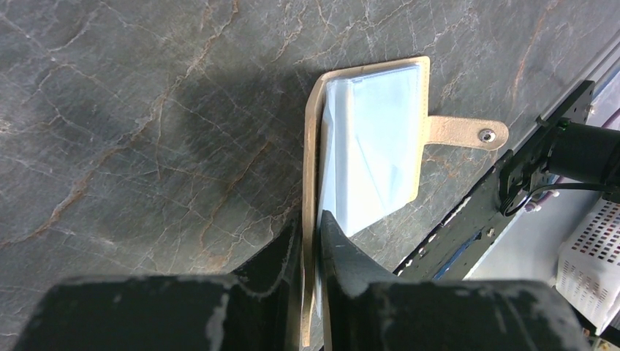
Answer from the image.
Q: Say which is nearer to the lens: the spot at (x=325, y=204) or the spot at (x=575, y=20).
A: The spot at (x=325, y=204)
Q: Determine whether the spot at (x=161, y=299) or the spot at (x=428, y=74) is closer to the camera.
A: The spot at (x=161, y=299)
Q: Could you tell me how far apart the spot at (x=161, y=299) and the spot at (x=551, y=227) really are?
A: 65.5 centimeters
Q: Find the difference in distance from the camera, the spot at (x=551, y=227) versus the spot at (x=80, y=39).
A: 43.1 centimeters
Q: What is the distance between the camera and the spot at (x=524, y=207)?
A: 41.9 centimeters
